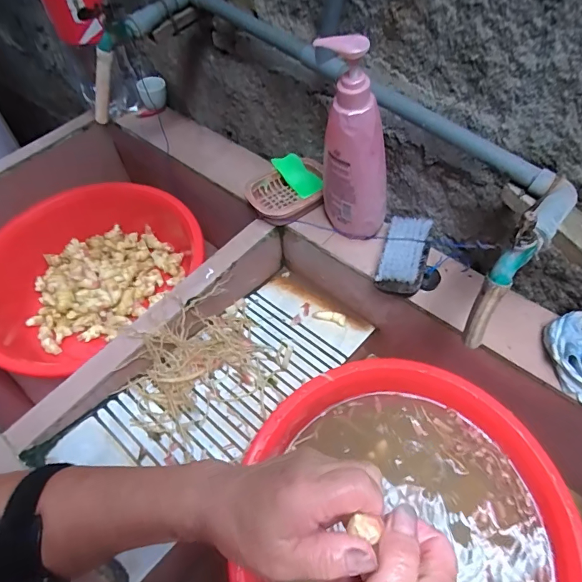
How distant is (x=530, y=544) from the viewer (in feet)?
1.577

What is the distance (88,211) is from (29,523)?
73.3 centimetres

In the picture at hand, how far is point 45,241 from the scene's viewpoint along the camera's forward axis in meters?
0.857

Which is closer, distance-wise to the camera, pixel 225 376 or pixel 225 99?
pixel 225 376

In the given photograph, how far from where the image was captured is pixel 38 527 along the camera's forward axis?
26.8 cm

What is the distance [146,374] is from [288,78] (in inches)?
18.89

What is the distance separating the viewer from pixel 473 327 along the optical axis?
388 millimetres

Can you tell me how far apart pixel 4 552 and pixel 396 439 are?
444mm

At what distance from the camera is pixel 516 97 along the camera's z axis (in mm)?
422

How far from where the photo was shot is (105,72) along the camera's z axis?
579mm

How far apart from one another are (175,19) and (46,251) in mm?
532

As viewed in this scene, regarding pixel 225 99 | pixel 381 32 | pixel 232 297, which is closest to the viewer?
pixel 381 32

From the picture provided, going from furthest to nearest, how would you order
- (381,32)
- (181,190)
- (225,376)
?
(181,190), (225,376), (381,32)

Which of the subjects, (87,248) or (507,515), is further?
(87,248)

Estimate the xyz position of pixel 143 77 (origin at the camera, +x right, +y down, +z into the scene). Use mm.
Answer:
(-304, -441, 846)

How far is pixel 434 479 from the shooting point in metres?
0.526

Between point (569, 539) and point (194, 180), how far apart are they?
0.752 meters

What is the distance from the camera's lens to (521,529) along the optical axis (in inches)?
19.29

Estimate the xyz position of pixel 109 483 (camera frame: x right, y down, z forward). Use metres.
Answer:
(-0.126, 0.134, 0.286)

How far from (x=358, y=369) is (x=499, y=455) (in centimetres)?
21.7

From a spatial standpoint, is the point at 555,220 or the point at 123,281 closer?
the point at 555,220

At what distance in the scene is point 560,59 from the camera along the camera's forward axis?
382 mm

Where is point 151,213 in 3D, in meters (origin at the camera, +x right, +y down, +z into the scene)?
(-0.297, -0.165, 0.871)
